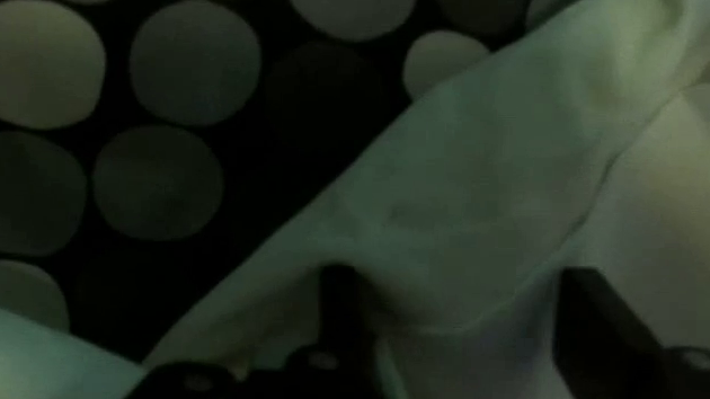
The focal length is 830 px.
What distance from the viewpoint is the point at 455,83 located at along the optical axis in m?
0.183

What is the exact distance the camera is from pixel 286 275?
165mm

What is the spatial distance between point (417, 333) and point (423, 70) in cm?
6.6

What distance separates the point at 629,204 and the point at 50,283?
131 millimetres

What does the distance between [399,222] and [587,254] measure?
0.046 meters

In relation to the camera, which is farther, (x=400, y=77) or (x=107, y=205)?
(x=400, y=77)

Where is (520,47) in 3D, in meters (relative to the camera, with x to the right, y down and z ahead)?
(0.036, -0.033, 0.186)

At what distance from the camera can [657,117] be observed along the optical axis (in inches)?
7.72

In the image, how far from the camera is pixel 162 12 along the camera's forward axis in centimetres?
17.7

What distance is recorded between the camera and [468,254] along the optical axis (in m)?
0.172

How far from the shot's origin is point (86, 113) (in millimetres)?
174

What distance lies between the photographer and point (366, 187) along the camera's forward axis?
173mm

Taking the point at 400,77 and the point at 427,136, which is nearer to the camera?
the point at 427,136

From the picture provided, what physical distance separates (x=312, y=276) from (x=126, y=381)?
43 mm

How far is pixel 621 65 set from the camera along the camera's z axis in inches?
7.36

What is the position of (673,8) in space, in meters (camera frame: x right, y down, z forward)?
(0.071, -0.043, 0.193)

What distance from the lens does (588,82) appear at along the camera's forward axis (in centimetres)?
18.4

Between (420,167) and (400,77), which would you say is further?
(400,77)

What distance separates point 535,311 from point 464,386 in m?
0.022

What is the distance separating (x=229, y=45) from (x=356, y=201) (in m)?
0.046

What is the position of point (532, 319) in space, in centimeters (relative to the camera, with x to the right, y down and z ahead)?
(3.7, 2.6, 17.7)
